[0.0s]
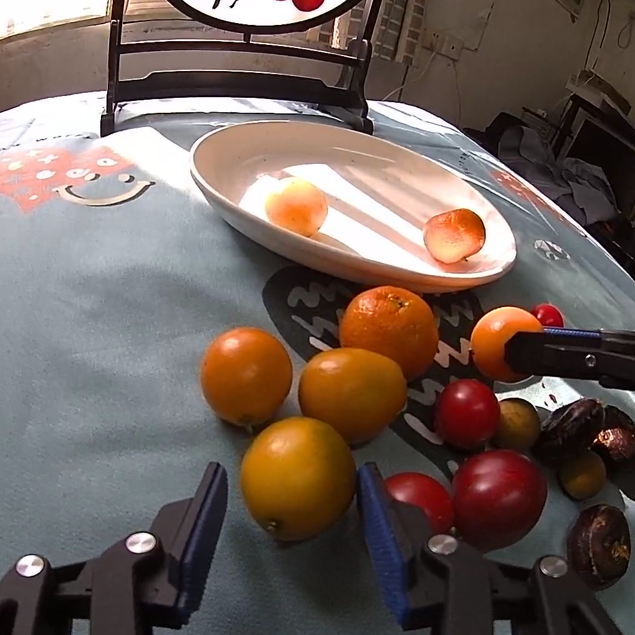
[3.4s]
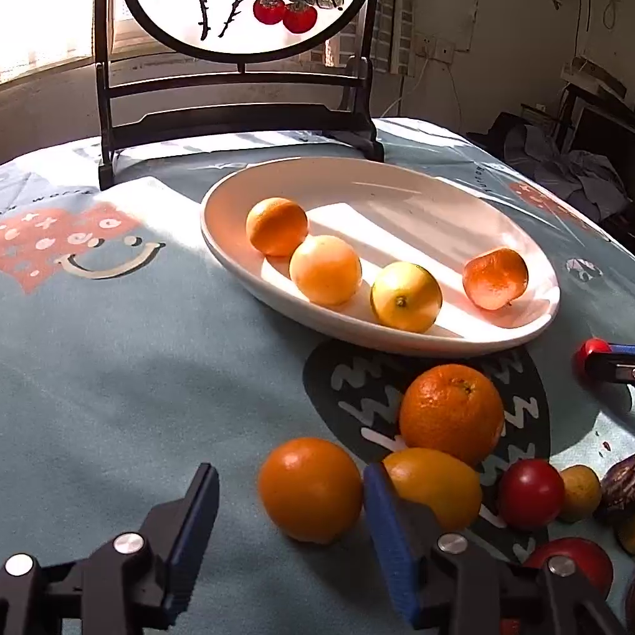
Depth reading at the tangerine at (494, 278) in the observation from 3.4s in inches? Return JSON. {"answer_in": 7.8}
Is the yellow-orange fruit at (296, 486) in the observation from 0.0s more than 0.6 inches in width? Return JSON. {"answer": true}
